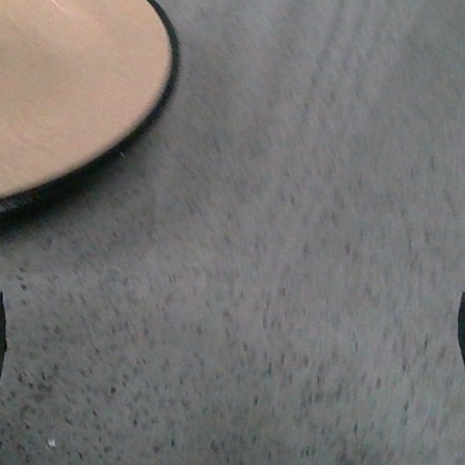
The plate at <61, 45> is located 206 millimetres from the end effector's fingertips.
